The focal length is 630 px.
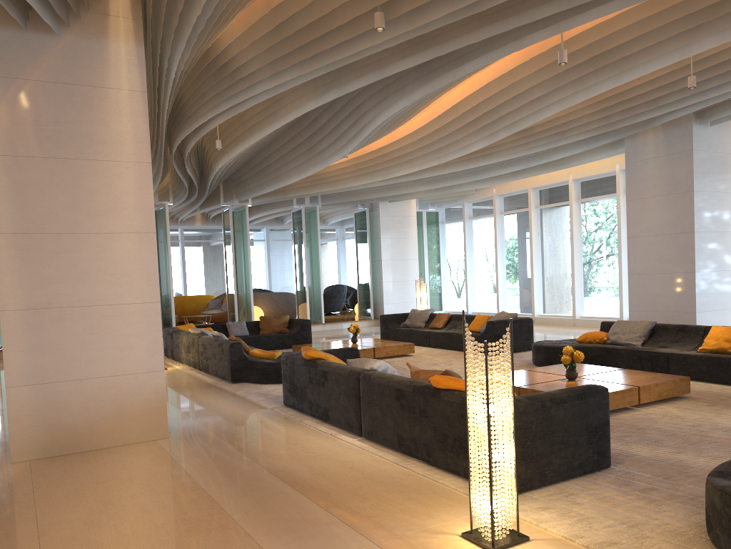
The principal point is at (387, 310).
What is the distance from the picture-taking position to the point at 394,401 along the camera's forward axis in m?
4.90

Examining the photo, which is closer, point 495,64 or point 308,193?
point 495,64

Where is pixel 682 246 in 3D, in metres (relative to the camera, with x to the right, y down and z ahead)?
(4.64, -1.02, 9.97)

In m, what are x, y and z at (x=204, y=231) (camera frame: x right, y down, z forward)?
(-6.66, -2.88, 23.04)

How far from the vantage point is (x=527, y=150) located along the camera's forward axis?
11506 millimetres

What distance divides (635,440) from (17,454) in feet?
16.4

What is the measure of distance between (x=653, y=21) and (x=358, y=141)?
481cm

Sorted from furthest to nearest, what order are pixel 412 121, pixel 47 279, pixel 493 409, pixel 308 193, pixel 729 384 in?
1. pixel 308 193
2. pixel 412 121
3. pixel 729 384
4. pixel 47 279
5. pixel 493 409

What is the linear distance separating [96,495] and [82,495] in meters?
0.10

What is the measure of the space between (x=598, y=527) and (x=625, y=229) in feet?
38.5

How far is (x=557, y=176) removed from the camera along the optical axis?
50.3 ft

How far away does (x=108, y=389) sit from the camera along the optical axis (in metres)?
5.54

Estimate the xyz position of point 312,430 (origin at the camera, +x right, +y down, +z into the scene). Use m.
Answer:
(-0.70, 1.11, 5.86)

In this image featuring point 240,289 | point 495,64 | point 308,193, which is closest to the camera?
point 495,64

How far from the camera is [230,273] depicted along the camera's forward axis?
649 inches

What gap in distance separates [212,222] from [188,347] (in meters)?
12.5

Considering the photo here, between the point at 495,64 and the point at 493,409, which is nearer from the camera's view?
the point at 493,409

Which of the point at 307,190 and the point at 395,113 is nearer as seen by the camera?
the point at 395,113

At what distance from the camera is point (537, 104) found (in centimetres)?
868

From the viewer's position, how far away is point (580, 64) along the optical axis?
7.53 m

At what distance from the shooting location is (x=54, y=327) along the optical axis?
5.32 m

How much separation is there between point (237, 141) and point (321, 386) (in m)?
5.54

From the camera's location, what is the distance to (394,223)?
59.7 feet
